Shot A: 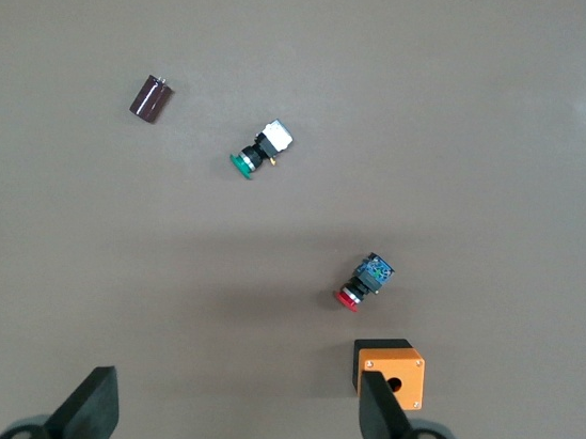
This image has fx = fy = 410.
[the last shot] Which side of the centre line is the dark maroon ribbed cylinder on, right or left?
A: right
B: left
B
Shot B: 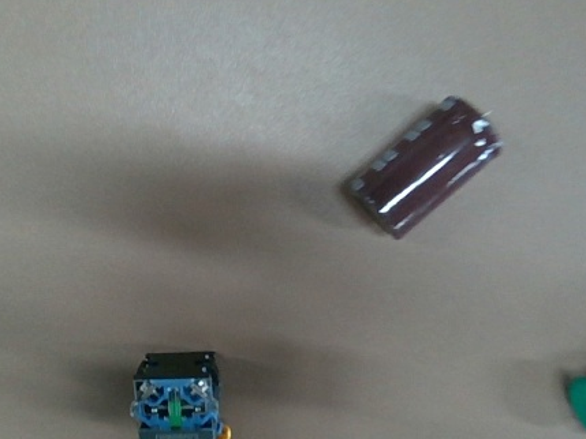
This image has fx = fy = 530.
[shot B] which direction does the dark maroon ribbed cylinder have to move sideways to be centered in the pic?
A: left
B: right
A
